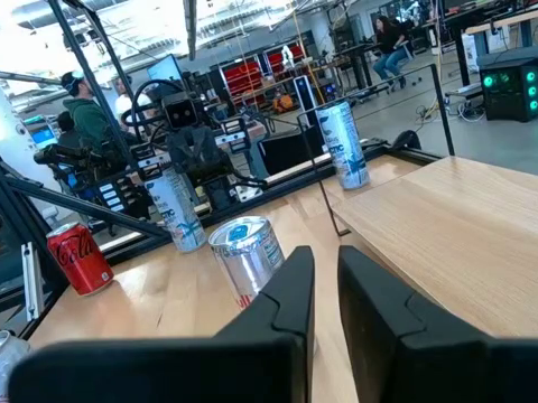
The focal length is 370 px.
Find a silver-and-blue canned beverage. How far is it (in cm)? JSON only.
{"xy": [336, 119], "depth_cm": 61.9}
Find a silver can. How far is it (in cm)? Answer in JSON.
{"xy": [243, 241], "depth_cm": 27.9}
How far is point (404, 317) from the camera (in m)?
0.06
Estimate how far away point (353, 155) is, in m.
0.64
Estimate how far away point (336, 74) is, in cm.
399.9
